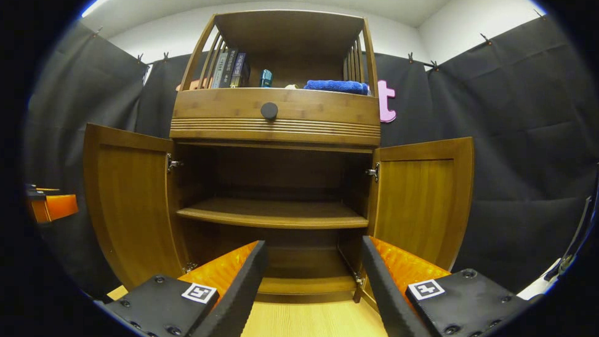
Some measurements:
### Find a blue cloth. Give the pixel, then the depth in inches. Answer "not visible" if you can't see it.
column 336, row 86, 21 in

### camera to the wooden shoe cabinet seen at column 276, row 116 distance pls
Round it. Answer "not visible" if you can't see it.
Close to 18 in.

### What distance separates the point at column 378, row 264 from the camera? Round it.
Estimated at 4 in.

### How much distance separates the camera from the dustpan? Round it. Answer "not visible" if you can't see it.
not visible

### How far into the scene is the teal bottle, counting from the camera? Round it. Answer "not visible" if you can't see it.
30 in or so.

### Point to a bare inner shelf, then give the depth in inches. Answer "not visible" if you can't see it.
column 273, row 214, 23 in

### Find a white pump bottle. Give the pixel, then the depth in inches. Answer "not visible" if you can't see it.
not visible

